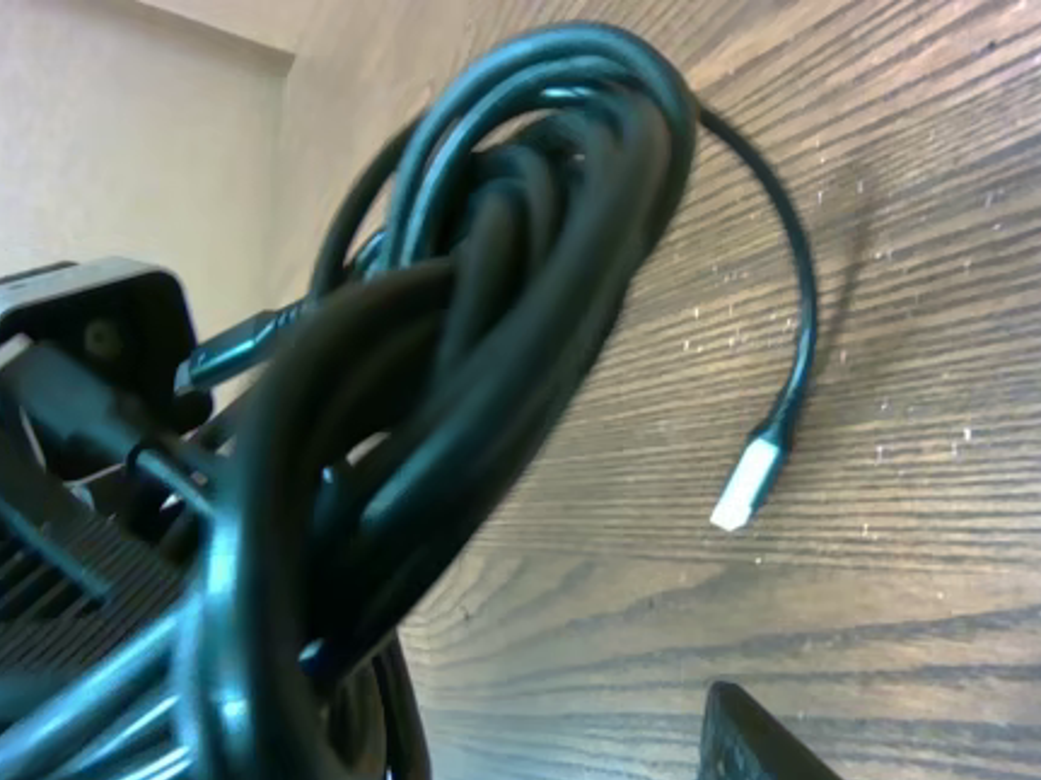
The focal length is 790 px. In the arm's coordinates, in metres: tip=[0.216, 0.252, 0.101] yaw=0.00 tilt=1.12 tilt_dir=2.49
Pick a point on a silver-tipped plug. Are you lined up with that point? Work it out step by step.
Silver-tipped plug: pixel (757, 469)
Spot straight below the gripper: (1037, 653)
Error right in the picture ≈ -0.072 m
Error up in the picture ≈ 0.042 m
Picture right, in the arm's axes = (cos(yaw), sin(yaw)) = (cos(0.00), sin(0.00)) = (1.000, 0.000)
Picture up, in the arm's axes = (-sin(yaw), cos(yaw)) = (0.000, 1.000)
Move = error right × picture right + error up × picture up = -0.072 × (1.000, 0.000) + 0.042 × (0.000, 1.000) = (-0.072, 0.042) m
New position = tip + move = (0.216, 0.252) + (-0.072, 0.042) = (0.144, 0.294) m
Length of the move = √((-0.072)² + 0.042²) = 0.083 m
Lined up (within 0.02 m)? 0.083 ≥ 0.02, so no
